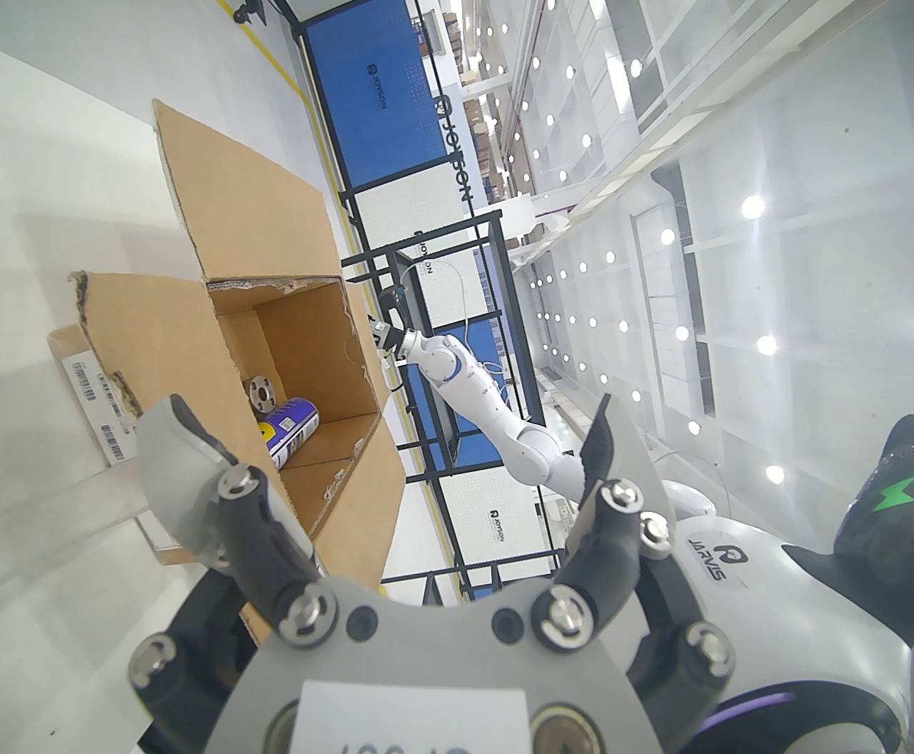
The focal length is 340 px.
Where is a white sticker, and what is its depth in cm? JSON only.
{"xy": [112, 425], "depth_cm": 26.3}
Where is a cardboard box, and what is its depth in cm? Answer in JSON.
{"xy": [271, 258], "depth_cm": 32.9}
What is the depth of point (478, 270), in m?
3.153
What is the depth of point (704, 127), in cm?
364.7
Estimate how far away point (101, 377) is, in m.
0.255
